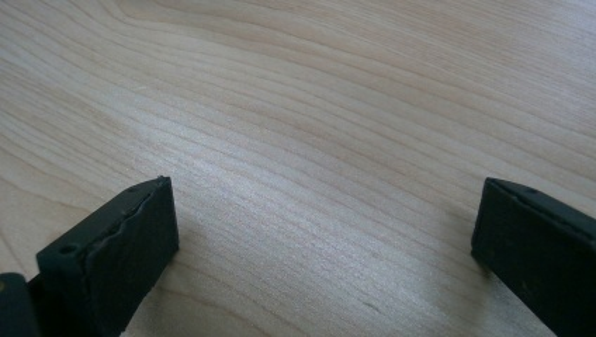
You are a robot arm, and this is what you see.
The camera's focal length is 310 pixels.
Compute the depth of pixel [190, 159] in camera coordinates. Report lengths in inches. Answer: Roughly 4.3 in from the viewpoint.
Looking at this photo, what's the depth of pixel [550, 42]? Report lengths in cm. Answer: Around 13.4 cm.
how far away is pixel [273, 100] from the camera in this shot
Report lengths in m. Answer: Depth: 0.120 m.
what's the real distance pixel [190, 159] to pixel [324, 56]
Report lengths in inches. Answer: Looks like 2.8 in.
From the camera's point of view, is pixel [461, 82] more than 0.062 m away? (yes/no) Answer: Yes
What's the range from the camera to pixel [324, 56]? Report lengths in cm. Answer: 13.1 cm, roughly.
